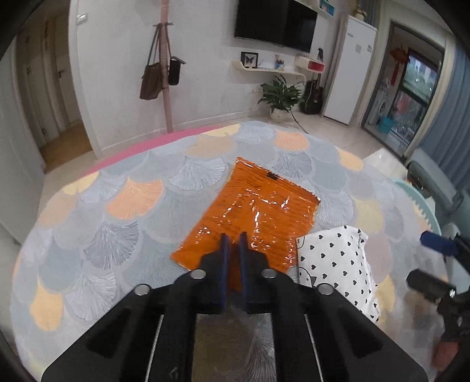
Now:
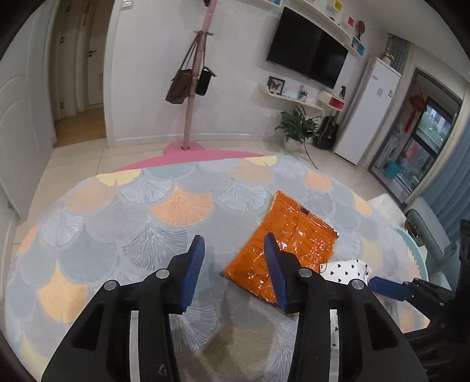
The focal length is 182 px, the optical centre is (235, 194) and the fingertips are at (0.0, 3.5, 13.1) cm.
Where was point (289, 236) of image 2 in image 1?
[248, 210]
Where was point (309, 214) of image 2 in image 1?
[279, 179]
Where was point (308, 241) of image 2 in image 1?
[277, 212]
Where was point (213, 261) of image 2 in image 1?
[163, 249]
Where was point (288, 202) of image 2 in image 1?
[251, 169]
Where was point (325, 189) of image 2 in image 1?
[300, 147]
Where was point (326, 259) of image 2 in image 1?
[304, 231]
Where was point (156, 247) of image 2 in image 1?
[110, 244]
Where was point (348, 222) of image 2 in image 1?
[334, 181]
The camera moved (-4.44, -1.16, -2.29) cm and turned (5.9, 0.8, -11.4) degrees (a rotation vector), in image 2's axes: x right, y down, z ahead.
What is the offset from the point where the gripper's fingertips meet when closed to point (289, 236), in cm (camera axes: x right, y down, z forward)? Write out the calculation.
Match in image 1: (248, 210)
Lens distortion: small
Without the rotation = (248, 210) rotated by (-5.9, -0.8, 11.4) degrees = (240, 231)
Disparity in x = 240 - 289 = -49 px
Pixels from centre = 240 - 235 = 5 px
Depth = (focal length * move right - pixels from centre * move ahead) / disparity = (182 * (-4.44) - 5 * (-2.29)) / (-49) = (-808.08 - (-11.45)) / (-49) = -796.63 / (-49) = 16.3 cm
Right of the camera ~ 5.1 cm
Down from the camera ~ 4.0 cm
From the fingertips = (right, down, depth) - fingertips = (5.1, 4.0, 16.3) - (0.0, 3.5, 13.1) = (5.1, 0.5, 3.2) cm
Is that point where the fingertips would close? no
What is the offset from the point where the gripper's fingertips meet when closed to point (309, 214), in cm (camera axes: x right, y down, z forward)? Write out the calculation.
Match in image 1: (279, 179)
Lens distortion: too large to triangulate
Depth ~ 18.8 cm
Right of the camera ~ 8.2 cm
Down from the camera ~ 2.2 cm
From the fingertips = (right, down, depth) - fingertips = (8.2, 2.2, 18.8) - (0.0, 3.5, 13.1) = (8.2, -1.3, 5.7) cm
Is that point where the fingertips would close? no
